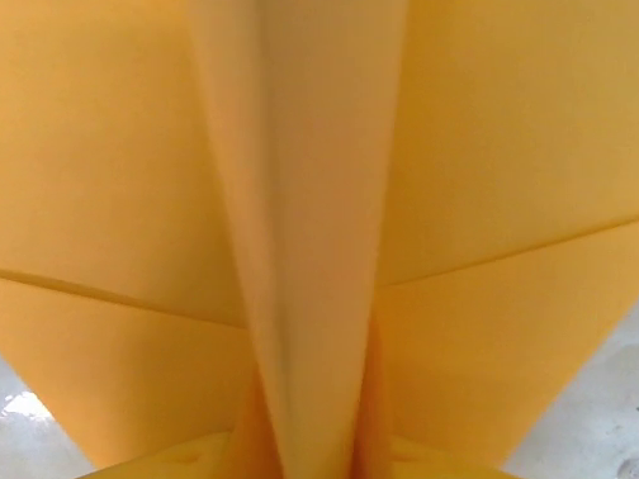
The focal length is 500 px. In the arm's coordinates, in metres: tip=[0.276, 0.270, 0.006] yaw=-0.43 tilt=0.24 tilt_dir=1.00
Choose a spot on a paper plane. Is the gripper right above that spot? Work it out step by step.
Paper plane: pixel (141, 184)
Going straight down, the gripper lands at: (296, 453)
Gap right in the picture: about -0.024 m
Gap up in the picture: about 0.050 m
Picture right, in the arm's axes = (cos(yaw), sin(yaw)) = (cos(-0.43), sin(-0.43)) = (0.909, -0.417)
Picture up, in the arm's axes = (-sin(yaw), cos(yaw)) = (0.417, 0.909)
Move = gap right * picture right + gap up * picture up = -0.024 * (0.909, -0.417) + 0.050 * (0.417, 0.909) = (-0.001, 0.055) m
New position = tip + move = (0.276, 0.270) + (-0.001, 0.055) = (0.275, 0.325) m
Length of the move = sqrt((-0.001)^2 + 0.055^2) = 0.055 m
Lined up (within 0.02 m)? 0.055 >= 0.02, so no
